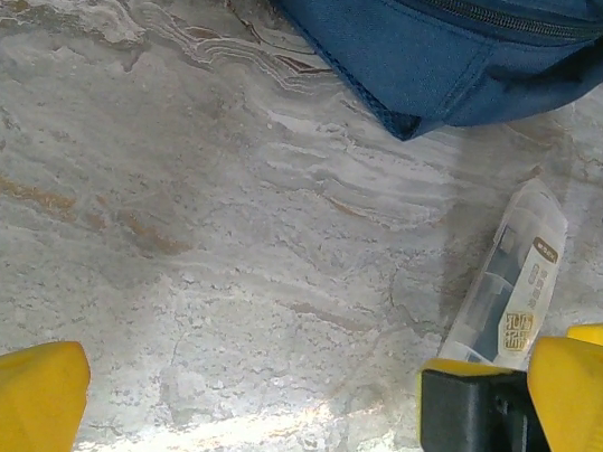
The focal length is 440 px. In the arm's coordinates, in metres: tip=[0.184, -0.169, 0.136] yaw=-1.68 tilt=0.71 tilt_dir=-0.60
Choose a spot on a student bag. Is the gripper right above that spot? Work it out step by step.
Student bag: pixel (473, 31)
Where the gripper would land: (208, 315)
Offset right in the image ≈ 0.095 m
Offset up in the image ≈ 0.120 m
Image right, in the arm's axes = (cos(yaw), sin(yaw)) = (cos(-1.68), sin(-1.68)) = (-0.109, -0.994)
Image up, in the arm's axes = (-sin(yaw), cos(yaw)) = (0.994, -0.109)
Move = offset right * image right + offset up * image up = 0.095 * (-0.109, -0.994) + 0.120 * (0.994, -0.109) = (0.109, -0.108) m
Target = tip + move = (0.184, -0.169) + (0.109, -0.108) = (0.293, -0.277) m
Length of the move = sqrt(0.109^2 + (-0.108)^2) = 0.153 m
Lined up (within 0.02 m)? 0.153 >= 0.02, so no
